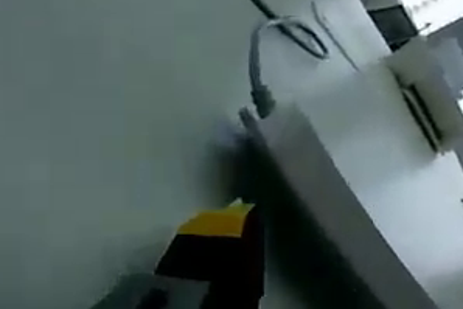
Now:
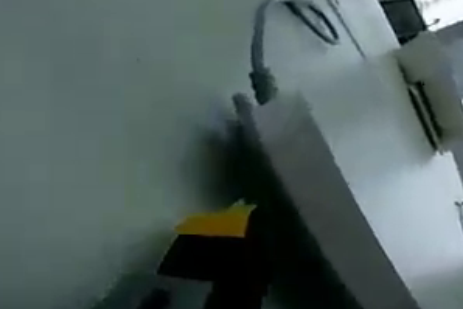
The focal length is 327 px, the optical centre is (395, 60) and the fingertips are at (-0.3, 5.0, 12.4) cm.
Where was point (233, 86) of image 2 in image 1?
[236, 102]
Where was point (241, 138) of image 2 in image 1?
[251, 149]
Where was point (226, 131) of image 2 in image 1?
[234, 143]
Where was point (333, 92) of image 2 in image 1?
[328, 103]
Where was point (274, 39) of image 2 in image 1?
[267, 58]
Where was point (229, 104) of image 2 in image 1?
[235, 119]
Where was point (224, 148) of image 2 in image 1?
[233, 158]
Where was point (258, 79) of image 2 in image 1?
[258, 96]
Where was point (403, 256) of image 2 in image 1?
[409, 253]
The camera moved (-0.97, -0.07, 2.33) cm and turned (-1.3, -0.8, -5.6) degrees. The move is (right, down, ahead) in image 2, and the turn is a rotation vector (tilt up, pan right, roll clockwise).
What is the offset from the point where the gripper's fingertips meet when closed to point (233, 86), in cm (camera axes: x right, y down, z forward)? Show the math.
Same point in image 1: (236, 102)
Lens distortion: too large to triangulate
Depth by eye ≈ 16.3 cm
Right of the camera ≈ -8.9 cm
Down from the camera ≈ 1.4 cm
From the fingertips = (right, down, depth) - fingertips = (-8.9, 1.4, 16.3) - (-0.3, 5.0, 12.4) = (-8.6, -3.6, 3.9) cm
Between the fingers? no
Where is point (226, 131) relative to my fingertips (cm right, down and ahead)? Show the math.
Same point in image 1: (234, 143)
Lens distortion: large, but it has little effect on this depth
With the camera's turn undone = (234, 143) rotated by (1.3, 0.8, 5.6) degrees = (234, 119)
Parallax in y = 119 - 131 = -12 px
Pixels from centre = 119 - 60 = 59 px
Depth = (focal length · move down - pixels from centre · move ahead) / parallax = (327 · (-0.07) - 59 · 2.33) / (-12) = (-22.89 - 137.47) / (-12) = -160.36 / (-12) = 13.4 cm
Right of the camera ≈ -7.9 cm
Down from the camera ≈ 3.2 cm
From the fingertips = (right, down, depth) - fingertips = (-7.9, 3.2, 13.4) - (-0.3, 5.0, 12.4) = (-7.6, -1.8, 1.0) cm
Between the fingers? no
